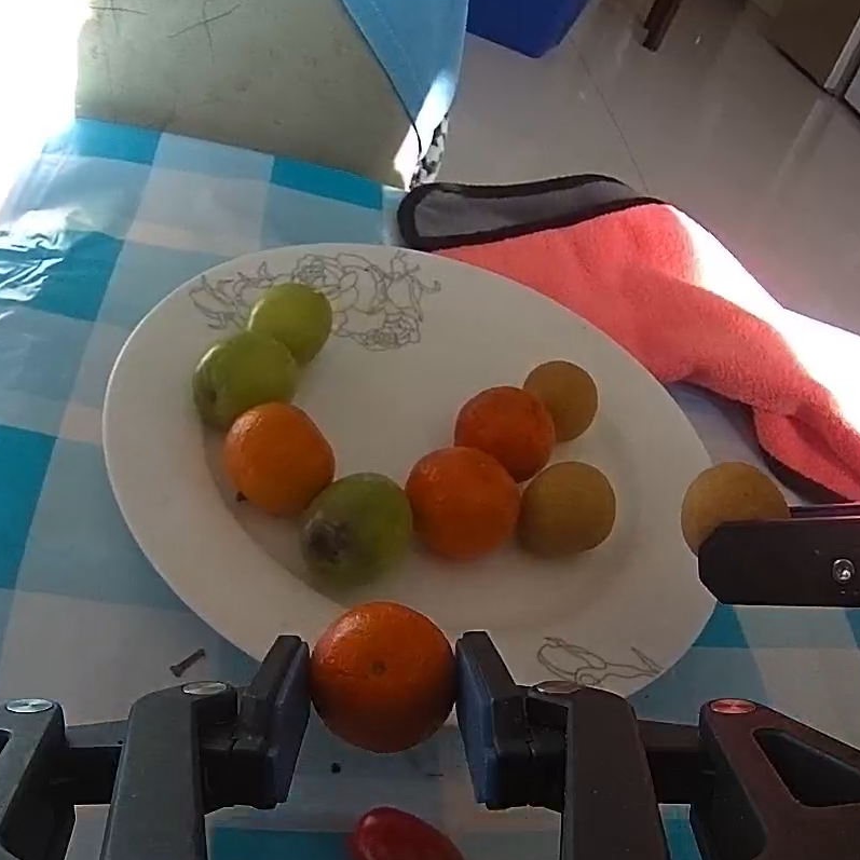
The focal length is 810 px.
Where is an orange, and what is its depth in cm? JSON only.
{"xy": [276, 451], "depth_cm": 21.5}
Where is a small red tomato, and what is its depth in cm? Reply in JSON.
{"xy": [390, 841], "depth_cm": 16.4}
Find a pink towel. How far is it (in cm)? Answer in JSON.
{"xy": [630, 271], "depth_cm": 35.9}
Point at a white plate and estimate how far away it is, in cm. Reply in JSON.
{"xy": [426, 330], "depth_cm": 30.7}
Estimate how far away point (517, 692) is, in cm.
11.2
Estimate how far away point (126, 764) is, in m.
0.082
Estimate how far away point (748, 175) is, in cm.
158.1
